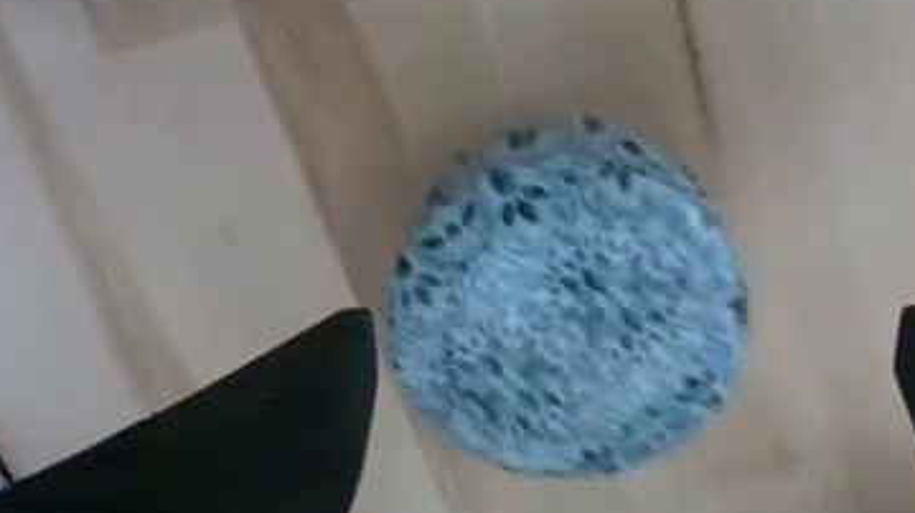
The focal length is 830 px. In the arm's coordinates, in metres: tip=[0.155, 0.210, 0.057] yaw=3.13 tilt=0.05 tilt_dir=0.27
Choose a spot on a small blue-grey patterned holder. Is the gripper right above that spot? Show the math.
Small blue-grey patterned holder: pixel (573, 293)
Going straight down, the gripper lands at: (654, 262)
Gap right in the image ≈ -0.013 m
Gap up in the image ≈ -0.005 m
Image right, in the arm's axes = (cos(yaw), sin(yaw)) = (cos(3.13), sin(3.13)) = (-1.000, 0.012)
Image up, in the arm's axes = (-sin(yaw), cos(yaw)) = (-0.012, -1.000)
Move = gap right × image right + gap up × image up = -0.013 × (-1.000, 0.012) + (-0.005) × (-0.012, -1.000) = (0.013, 0.005) m
Target = tip + move = (0.155, 0.210) + (0.013, 0.005) = (0.168, 0.215) m
Length of the move = √(0.013² + 0.005²) = 0.014 m
Lined up (within 0.02 m)? 0.014 < 0.02, so yes
